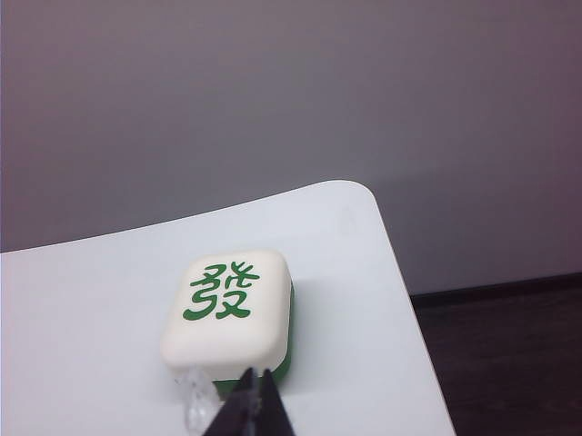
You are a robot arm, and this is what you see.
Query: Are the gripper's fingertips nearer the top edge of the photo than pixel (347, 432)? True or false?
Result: true
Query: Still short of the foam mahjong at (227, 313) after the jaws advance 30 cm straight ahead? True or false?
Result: false
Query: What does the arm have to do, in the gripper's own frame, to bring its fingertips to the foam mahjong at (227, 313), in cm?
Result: 4.0 cm left, 12.1 cm down, 14.2 cm forward
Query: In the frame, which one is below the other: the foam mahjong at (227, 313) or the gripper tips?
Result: the gripper tips
